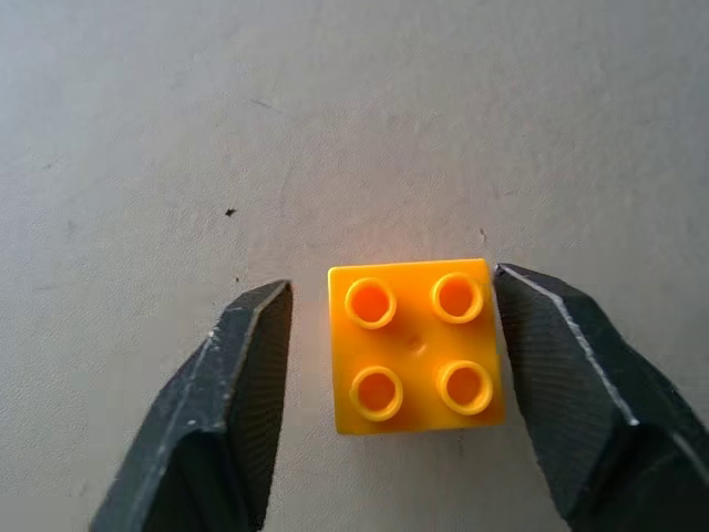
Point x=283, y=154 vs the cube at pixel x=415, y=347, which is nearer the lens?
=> the cube at pixel x=415, y=347
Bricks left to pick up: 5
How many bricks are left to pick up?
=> 5 bricks
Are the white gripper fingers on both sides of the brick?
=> The gripper fingers are on both sides of the brick, but they are black, not white.
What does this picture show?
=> A yellow-orange toy building brick sits on a plain grey surface between two black gripper fingers.
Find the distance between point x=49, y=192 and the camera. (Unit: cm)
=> 14cm
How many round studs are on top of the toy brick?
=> Four studs
